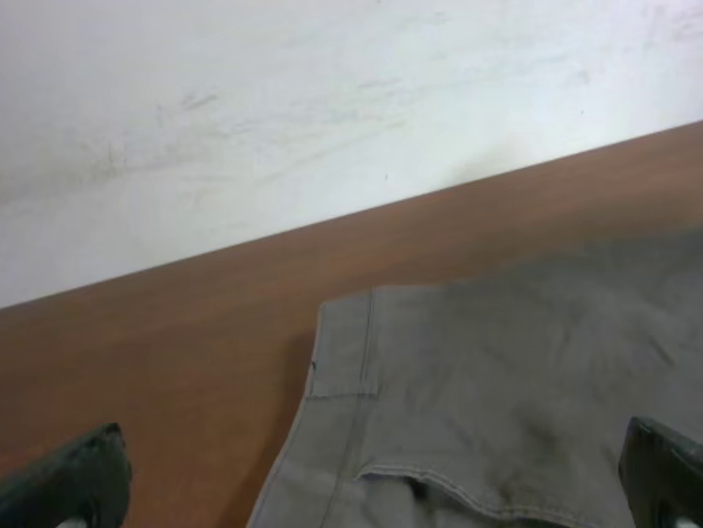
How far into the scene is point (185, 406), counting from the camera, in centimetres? Around 39.1 cm
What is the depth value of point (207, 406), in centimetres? Around 38.5 cm
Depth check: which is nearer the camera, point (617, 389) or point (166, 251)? Point (617, 389)
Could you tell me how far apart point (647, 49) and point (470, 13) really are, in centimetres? Around 24.2 cm
